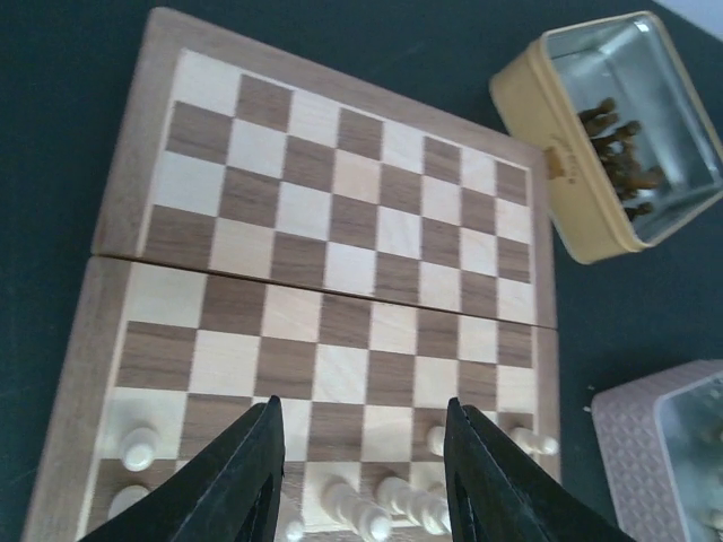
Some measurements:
The estimated depth of the spot at pixel 468,230 from the camera is 12 inches.
Along the camera's viewing axis, the spot at pixel 22,479 is 8 inches out.
With the spot at pixel 228,132 set to zero depth, the spot at pixel 582,97 sits at 7 inches.
Seen from the camera, the spot at pixel 475,169 lies at a depth of 12 inches.
Of the two, the spot at pixel 155,313 and the spot at pixel 629,300, the farther is the spot at pixel 629,300.
